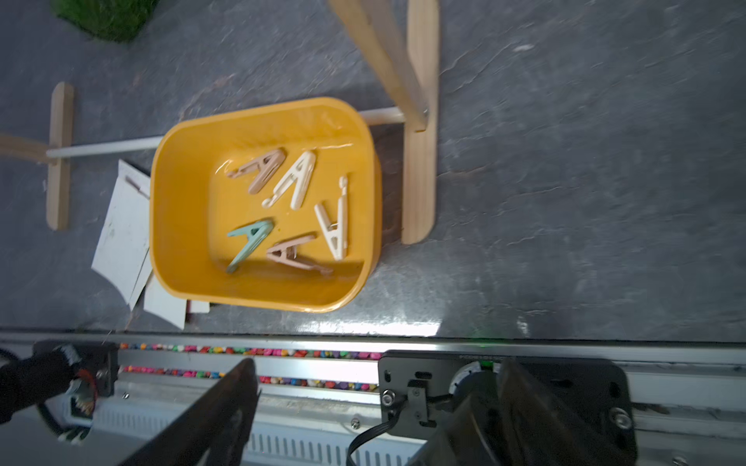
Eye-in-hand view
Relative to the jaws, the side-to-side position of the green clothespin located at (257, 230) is 13.7 centimeters to the left.
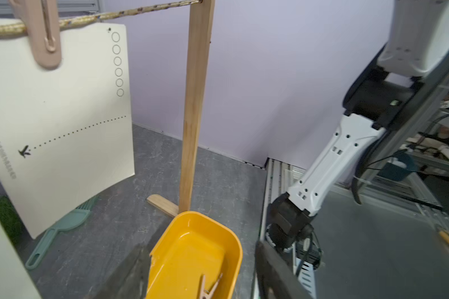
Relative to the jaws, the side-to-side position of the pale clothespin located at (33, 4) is 8.7 centimeters to the left.
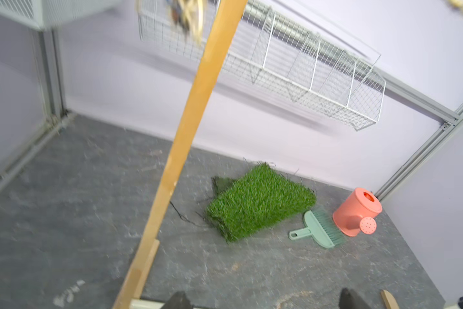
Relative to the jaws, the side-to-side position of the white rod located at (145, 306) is 17.4 centimeters to the left.
